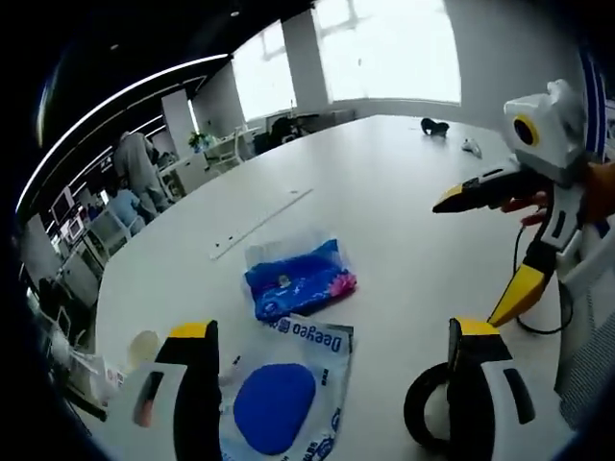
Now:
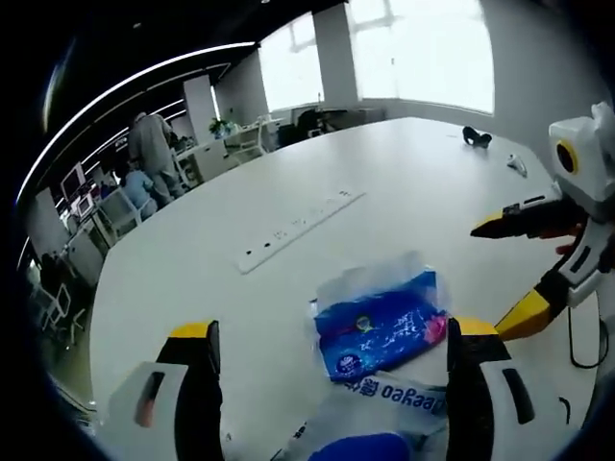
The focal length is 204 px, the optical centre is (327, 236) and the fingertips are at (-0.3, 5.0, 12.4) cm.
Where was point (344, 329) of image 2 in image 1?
[269, 284]
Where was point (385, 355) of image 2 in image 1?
[298, 303]
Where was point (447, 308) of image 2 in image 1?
[349, 268]
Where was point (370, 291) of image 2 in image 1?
[288, 256]
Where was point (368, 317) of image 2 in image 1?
[287, 275]
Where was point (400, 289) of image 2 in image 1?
[311, 254]
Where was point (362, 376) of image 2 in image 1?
[279, 317]
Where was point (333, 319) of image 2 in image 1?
[259, 275]
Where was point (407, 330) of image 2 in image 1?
[316, 285]
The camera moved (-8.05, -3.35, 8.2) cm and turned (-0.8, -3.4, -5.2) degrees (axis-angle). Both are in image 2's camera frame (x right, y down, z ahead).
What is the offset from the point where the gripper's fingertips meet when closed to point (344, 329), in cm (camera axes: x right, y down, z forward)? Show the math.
Same point in image 1: (269, 284)
Lens distortion: too large to triangulate
Depth by eye ~ 17.2 cm
Right of the camera ~ 1.5 cm
Down from the camera ~ 8.5 cm
Offset = (right, down, depth) - fingertips = (1.5, 8.5, 17.2) - (-0.3, 5.0, 12.4) = (1.8, 3.5, 4.8) cm
If I closed now, would that point be between the fingertips? no
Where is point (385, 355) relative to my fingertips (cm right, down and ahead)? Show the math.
Same point in image 1: (298, 303)
Lens distortion: too large to triangulate
Depth by eye ~ 15.3 cm
Right of the camera ~ 5.2 cm
Down from the camera ~ 10.5 cm
Offset = (right, down, depth) - fingertips = (5.2, 10.5, 15.3) - (-0.3, 5.0, 12.4) = (5.5, 5.5, 2.9) cm
If I closed now, would that point be between the fingertips? no
